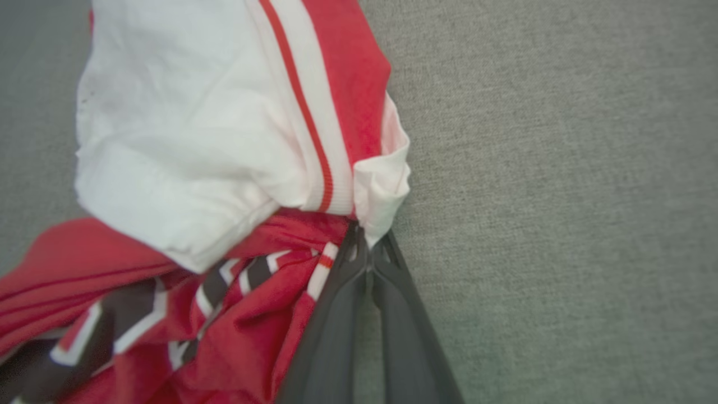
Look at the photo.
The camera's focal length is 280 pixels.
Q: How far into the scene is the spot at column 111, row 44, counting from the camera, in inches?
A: 4.8 inches.
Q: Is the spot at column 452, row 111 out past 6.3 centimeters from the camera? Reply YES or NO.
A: YES.
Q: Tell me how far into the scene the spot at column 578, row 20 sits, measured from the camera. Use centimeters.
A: 12.1 centimeters.
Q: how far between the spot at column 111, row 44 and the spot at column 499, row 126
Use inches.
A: 6.9 inches.
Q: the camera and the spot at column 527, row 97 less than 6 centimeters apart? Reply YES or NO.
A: NO.
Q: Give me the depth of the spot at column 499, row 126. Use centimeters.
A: 11.0 centimeters.
